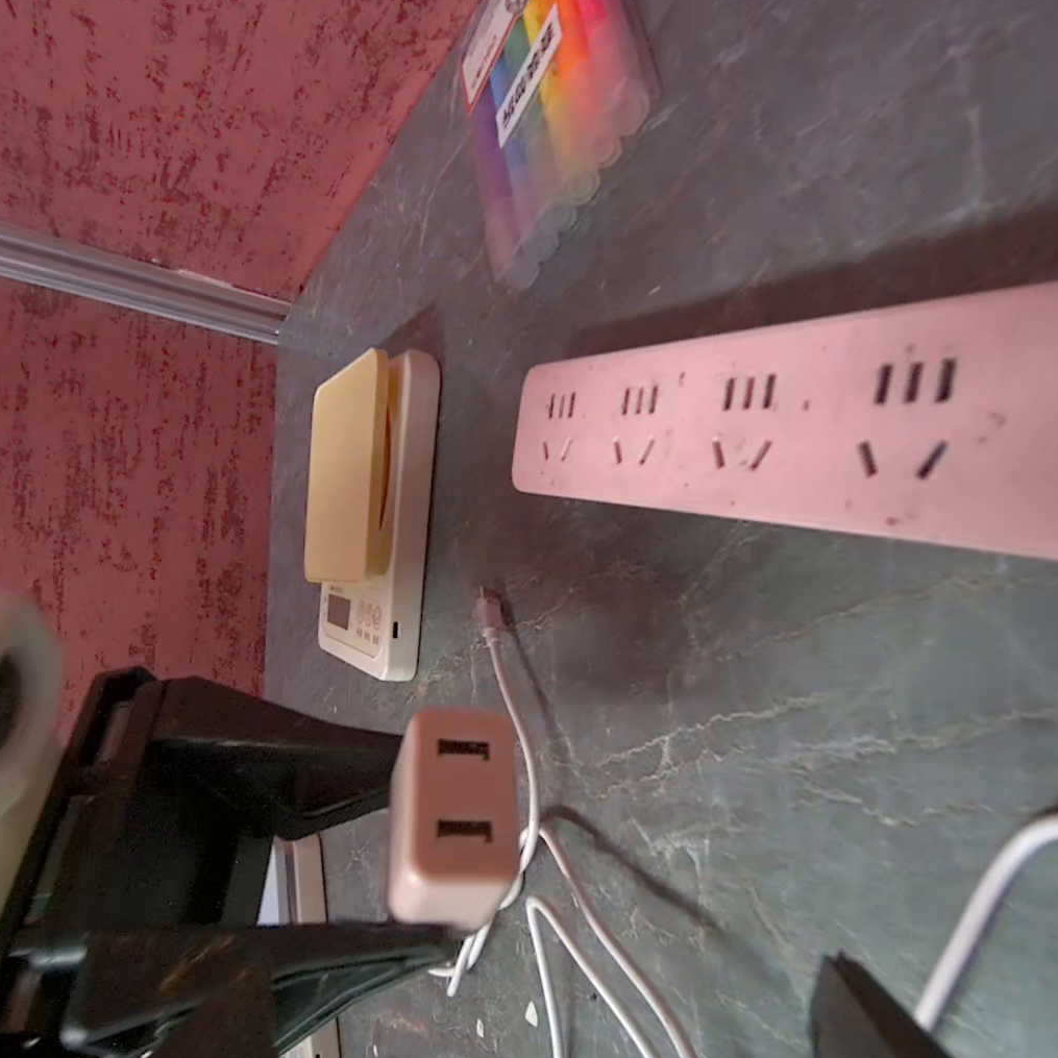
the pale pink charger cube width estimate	3 centimeters
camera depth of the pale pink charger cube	15 centimeters
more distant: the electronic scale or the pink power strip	the electronic scale
